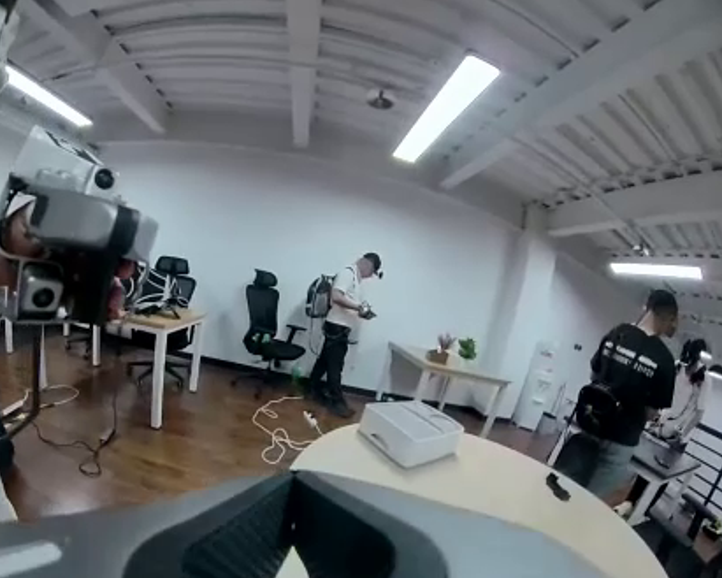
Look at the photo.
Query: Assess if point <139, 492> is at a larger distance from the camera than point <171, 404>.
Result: No.
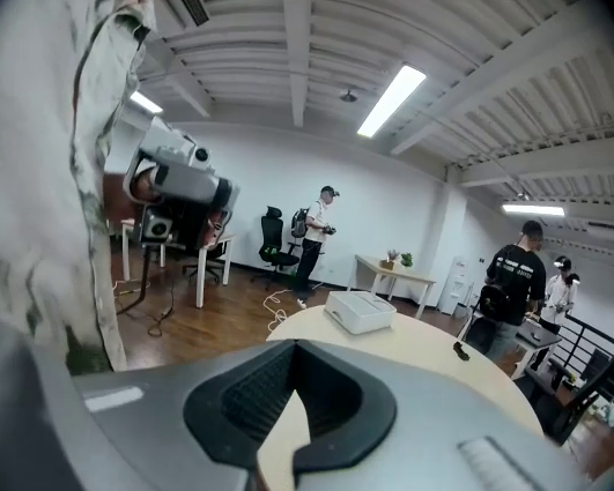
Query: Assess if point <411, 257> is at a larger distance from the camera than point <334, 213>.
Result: No.
